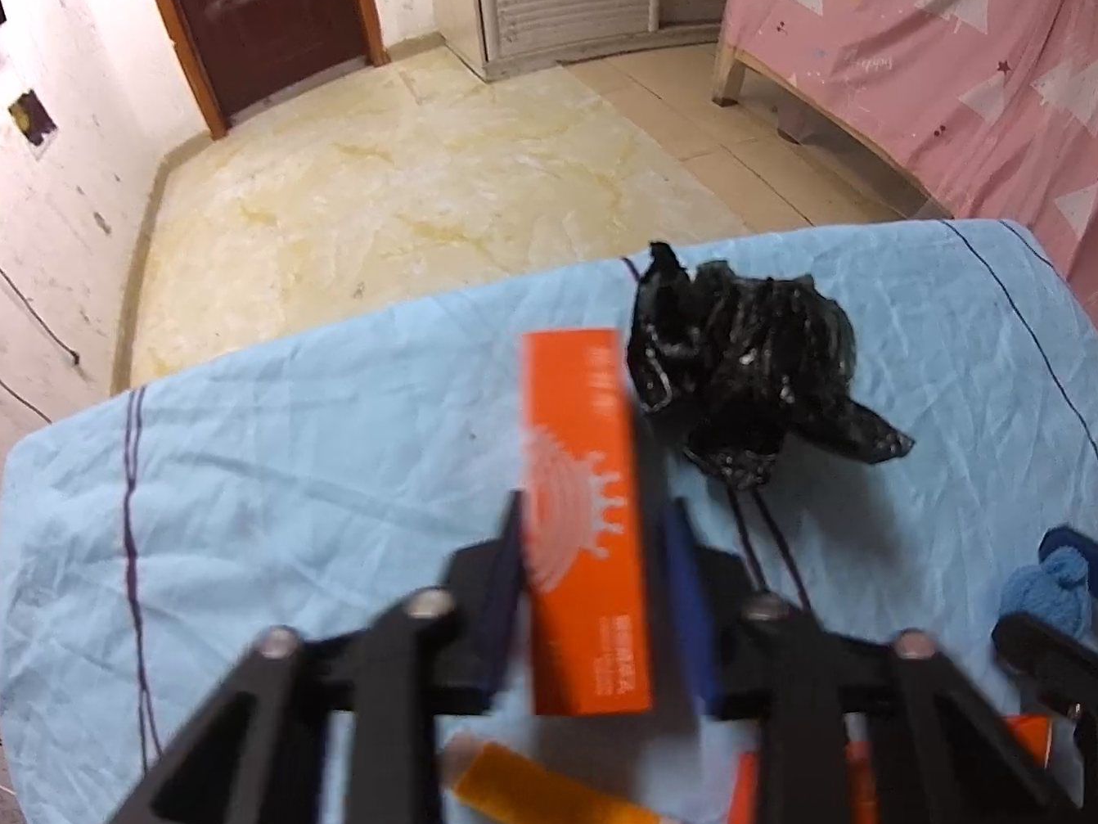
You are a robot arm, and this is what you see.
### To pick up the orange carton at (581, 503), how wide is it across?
25 millimetres.

